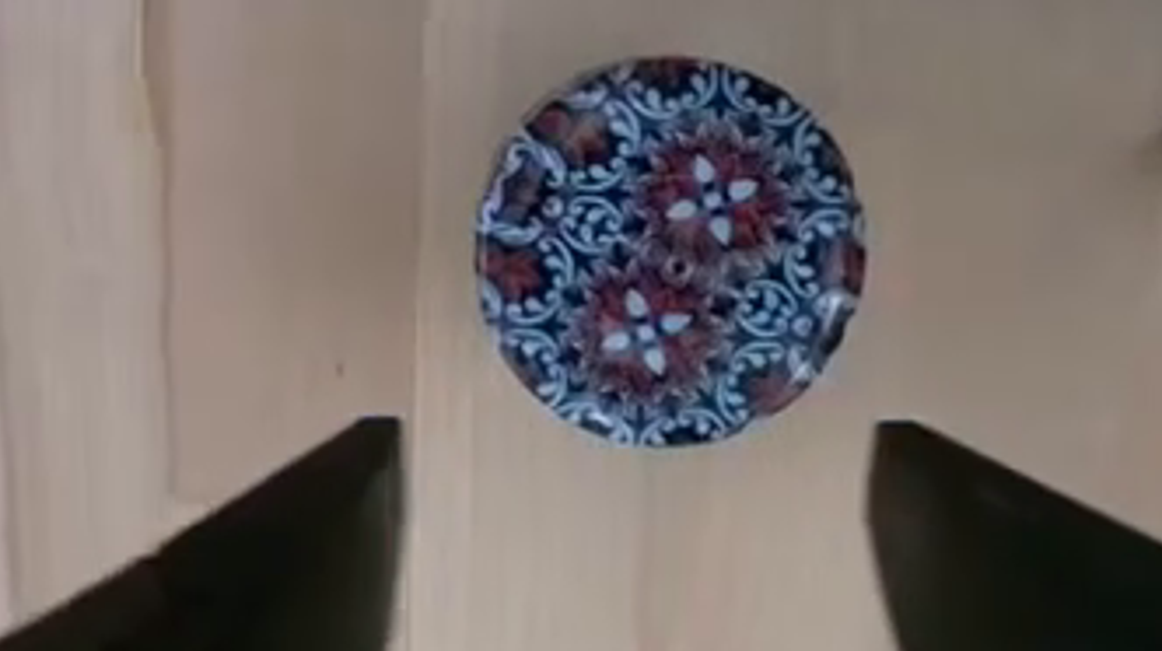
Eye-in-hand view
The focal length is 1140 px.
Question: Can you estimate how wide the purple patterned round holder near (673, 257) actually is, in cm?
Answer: 6.1cm

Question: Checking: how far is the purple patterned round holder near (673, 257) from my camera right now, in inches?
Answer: 6.9in

